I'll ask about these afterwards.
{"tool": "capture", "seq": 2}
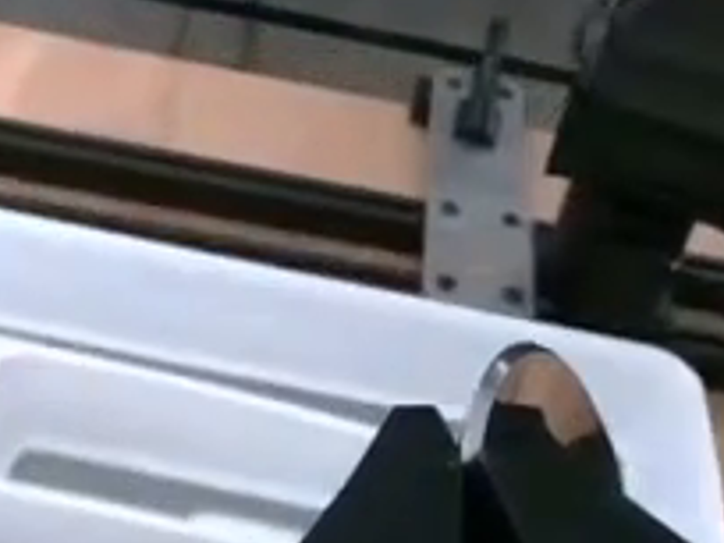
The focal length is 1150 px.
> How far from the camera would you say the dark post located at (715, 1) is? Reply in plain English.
Its depth is about 16in.
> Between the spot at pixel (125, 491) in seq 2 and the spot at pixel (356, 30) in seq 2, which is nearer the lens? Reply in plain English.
The spot at pixel (125, 491) in seq 2.
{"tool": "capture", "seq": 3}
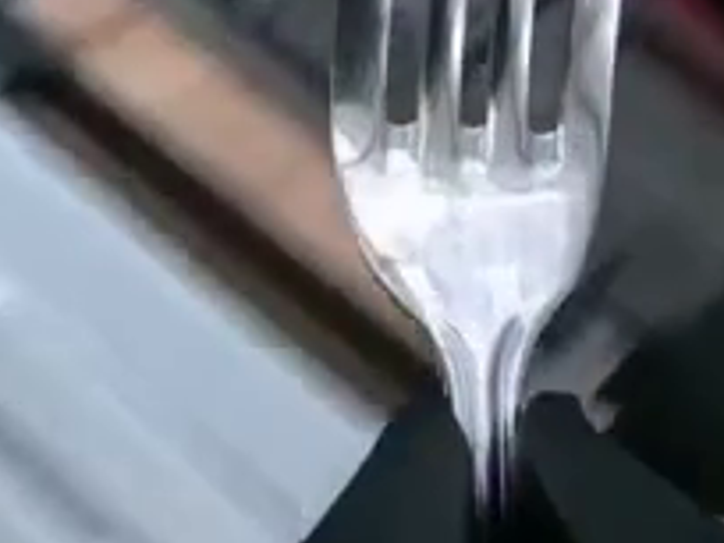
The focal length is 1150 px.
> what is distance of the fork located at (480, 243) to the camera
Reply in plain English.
The fork located at (480, 243) sits about 4in away.
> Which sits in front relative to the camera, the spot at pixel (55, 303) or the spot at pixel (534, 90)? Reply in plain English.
The spot at pixel (534, 90) is closer to the camera.
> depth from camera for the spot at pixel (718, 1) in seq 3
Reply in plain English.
It's 33in away.
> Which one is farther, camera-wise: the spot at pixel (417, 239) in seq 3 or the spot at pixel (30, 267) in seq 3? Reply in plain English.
The spot at pixel (30, 267) in seq 3, I'd say.
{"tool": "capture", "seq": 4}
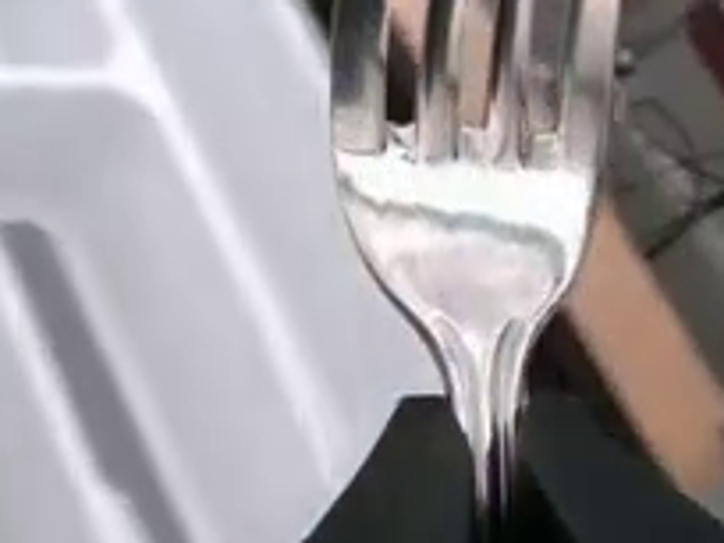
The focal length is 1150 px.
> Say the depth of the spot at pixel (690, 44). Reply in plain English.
87in.
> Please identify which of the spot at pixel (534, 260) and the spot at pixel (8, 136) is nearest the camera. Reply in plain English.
The spot at pixel (534, 260) is closest.
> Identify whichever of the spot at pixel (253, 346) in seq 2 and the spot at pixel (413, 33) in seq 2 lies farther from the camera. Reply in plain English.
The spot at pixel (413, 33) in seq 2 is the farther one.
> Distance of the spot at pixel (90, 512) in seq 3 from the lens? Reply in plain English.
That's 16in.
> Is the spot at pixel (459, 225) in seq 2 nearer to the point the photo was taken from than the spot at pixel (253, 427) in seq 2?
No.
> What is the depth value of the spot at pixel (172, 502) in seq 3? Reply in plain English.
Maybe 16in.
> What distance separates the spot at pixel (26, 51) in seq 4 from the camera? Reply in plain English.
I'd say 11in.
